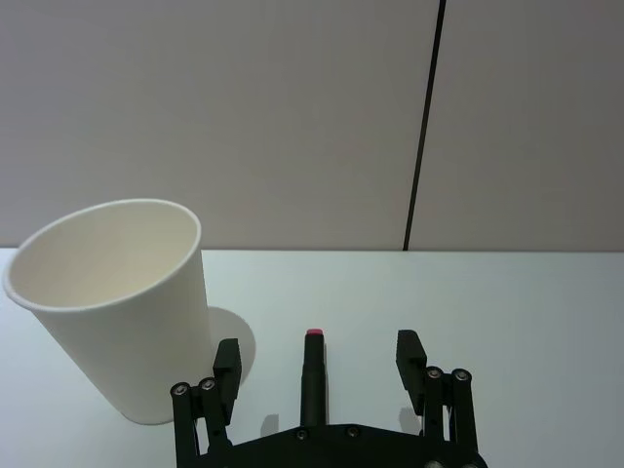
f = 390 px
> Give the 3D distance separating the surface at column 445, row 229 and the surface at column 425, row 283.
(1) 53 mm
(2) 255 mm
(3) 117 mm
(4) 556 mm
1
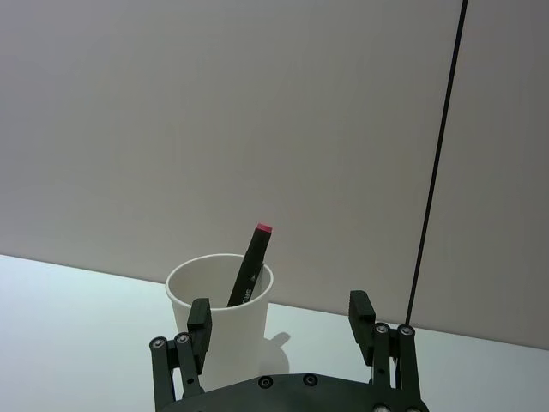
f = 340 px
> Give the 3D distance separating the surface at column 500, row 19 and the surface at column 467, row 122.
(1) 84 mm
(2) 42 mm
1
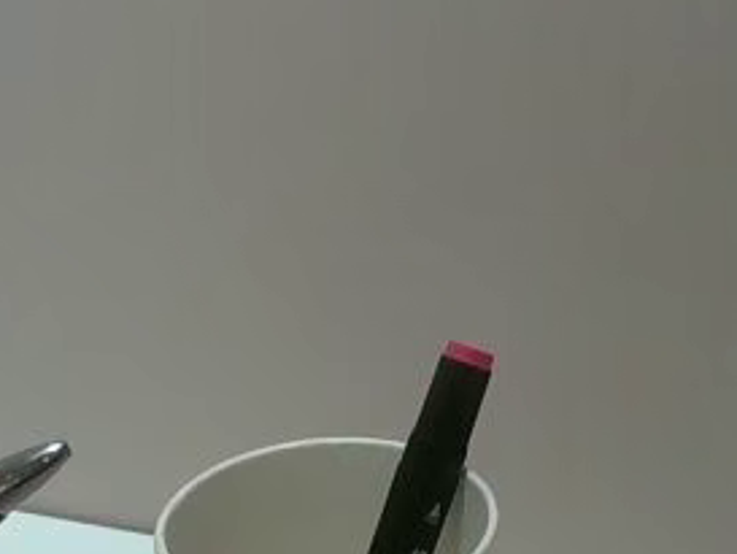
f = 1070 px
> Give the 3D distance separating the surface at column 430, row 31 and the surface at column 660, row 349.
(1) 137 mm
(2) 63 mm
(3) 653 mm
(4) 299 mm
1
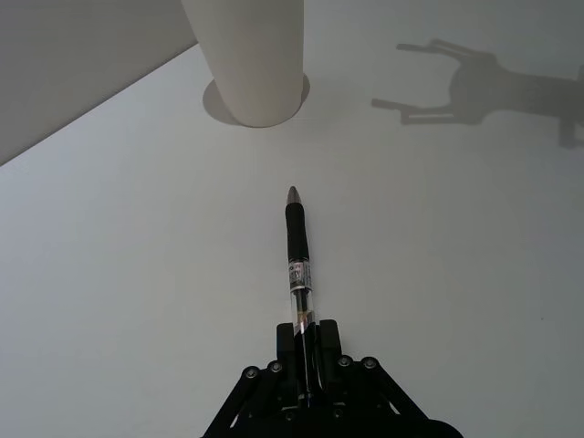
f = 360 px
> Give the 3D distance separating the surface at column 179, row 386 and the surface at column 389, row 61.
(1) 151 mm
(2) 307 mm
2
